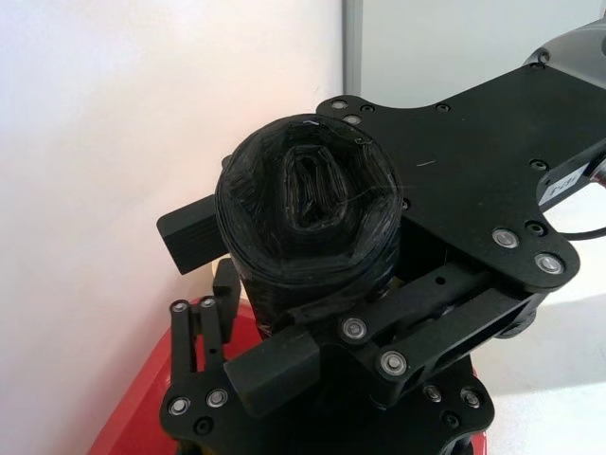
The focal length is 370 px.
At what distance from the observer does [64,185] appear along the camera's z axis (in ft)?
0.770

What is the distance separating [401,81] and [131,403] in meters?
0.902

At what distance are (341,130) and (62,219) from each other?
21.1cm

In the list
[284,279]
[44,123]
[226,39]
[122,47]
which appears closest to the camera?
[284,279]

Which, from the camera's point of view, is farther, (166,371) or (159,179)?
(159,179)

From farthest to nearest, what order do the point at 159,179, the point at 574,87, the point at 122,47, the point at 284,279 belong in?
the point at 159,179
the point at 122,47
the point at 574,87
the point at 284,279

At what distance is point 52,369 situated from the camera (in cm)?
24.6

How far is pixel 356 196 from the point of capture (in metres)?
0.097

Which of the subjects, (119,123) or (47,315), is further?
(119,123)

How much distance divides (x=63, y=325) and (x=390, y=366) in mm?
252

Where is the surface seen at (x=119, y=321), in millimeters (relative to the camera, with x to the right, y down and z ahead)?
(-148, 76, 301)

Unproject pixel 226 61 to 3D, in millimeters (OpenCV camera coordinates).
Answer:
(-80, -178, 395)

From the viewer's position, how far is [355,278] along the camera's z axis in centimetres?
8.9

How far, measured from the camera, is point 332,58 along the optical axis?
826 millimetres

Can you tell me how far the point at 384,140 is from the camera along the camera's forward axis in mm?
121

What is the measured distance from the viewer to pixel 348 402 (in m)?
0.109

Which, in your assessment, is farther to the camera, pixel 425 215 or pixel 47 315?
pixel 47 315

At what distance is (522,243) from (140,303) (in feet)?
1.008

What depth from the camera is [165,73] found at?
0.308 m

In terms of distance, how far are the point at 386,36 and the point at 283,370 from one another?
3.040 feet

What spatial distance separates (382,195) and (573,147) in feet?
0.176

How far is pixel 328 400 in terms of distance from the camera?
0.359 feet

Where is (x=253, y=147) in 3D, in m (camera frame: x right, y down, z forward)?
(-0.014, -0.023, 0.106)
